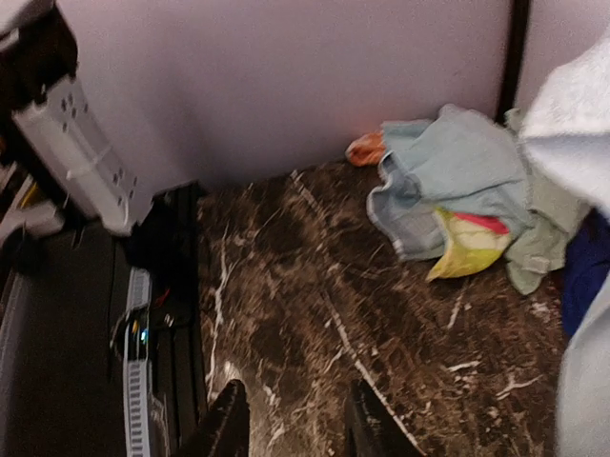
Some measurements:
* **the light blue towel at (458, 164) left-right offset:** right by 22.9 cm
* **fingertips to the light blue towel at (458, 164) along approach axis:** 35.7 cm
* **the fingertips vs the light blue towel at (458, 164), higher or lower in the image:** lower
